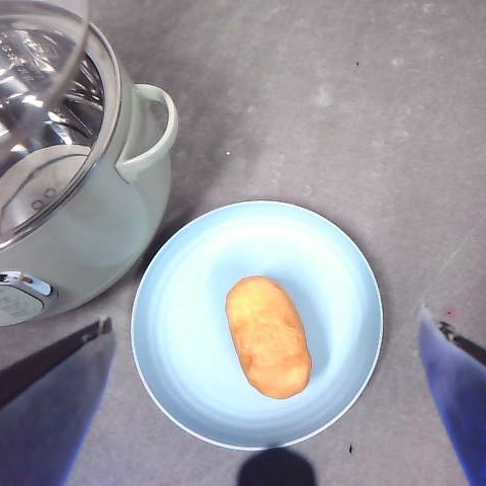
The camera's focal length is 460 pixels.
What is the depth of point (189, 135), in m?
0.466
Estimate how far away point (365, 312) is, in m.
0.367
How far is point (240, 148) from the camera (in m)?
0.455
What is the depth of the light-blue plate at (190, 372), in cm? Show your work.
Real span ≈ 19.6 cm
Edges: (132, 325), (382, 325)
Apparent span = 382 - 132 = 250 px
Distance = focal length * real span / apparent span = 460 * 19.6 / 250 = 36.1 cm
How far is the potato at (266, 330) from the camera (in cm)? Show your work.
Real span ≈ 9.0 cm
Edges: (249, 276), (288, 397)
Apparent span = sqrt((288 - 249)^2 + (397 - 276)^2) = 127 px
Distance = focal length * real span / apparent span = 460 * 9.0 / 127 = 32.6 cm
